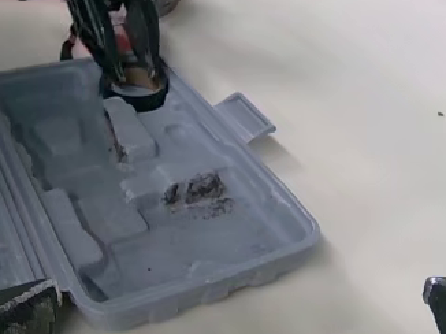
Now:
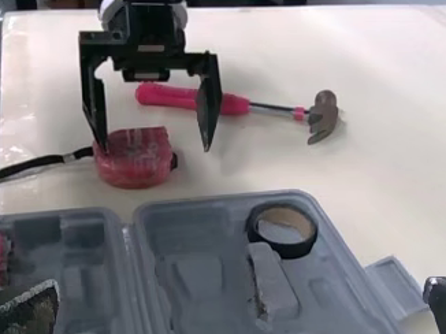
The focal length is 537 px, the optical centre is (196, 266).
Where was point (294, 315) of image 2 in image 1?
[153, 154]
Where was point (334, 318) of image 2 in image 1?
[190, 152]
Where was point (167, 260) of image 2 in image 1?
[24, 126]
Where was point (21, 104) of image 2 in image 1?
out of view
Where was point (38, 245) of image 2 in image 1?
out of view
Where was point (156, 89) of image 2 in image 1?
out of view
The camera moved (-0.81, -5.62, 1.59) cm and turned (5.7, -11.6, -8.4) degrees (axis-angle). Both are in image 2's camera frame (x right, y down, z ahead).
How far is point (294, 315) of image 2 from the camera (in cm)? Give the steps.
Match in image 1: (153, 154)
Lens distortion: small
Without the rotation = (153, 154) rotated by (-5.7, 11.6, 8.4) degrees = (275, 211)
Disparity in y = 211 − 315 = -104 px
Pixels from centre = 211 − 266 = -55 px
Depth = (focal length × move down − pixels from centre × move ahead) / disparity = (537 × (-5.62) − (-55) × 1.59) / (-104) = (-3017.94 − (-87.45)) / (-104) = -2930.49 / (-104) = 28.2 cm
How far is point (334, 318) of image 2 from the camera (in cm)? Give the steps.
Match in image 1: (190, 152)
Lens distortion: small
Without the rotation = (190, 152) rotated by (-5.7, 11.6, 8.4) degrees = (312, 213)
Disparity in y = 213 − 318 = -105 px
Pixels from centre = 213 − 266 = -53 px
Depth = (focal length × move down − pixels from centre × move ahead) / disparity = (537 × (-5.62) − (-53) × 1.59) / (-105) = (-3017.94 − (-84.27)) / (-105) = -2933.67 / (-105) = 27.9 cm
